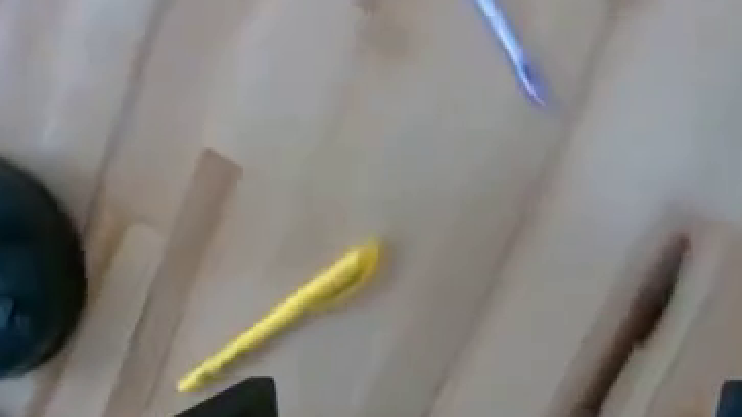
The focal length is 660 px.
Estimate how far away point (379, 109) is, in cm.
32.9
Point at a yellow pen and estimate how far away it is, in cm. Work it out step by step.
Position in the image: (348, 274)
Edge pixels: (191, 391), (381, 249)
Size in pixels = √((381 - 191)² + (391 - 249)²) = 237 px
Actual size ≈ 13.2 cm
Distance = focal length · actual size / size in pixels = 660 · 13.2 / 237 = 36.8 cm
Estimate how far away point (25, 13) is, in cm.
34.2
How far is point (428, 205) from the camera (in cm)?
33.4
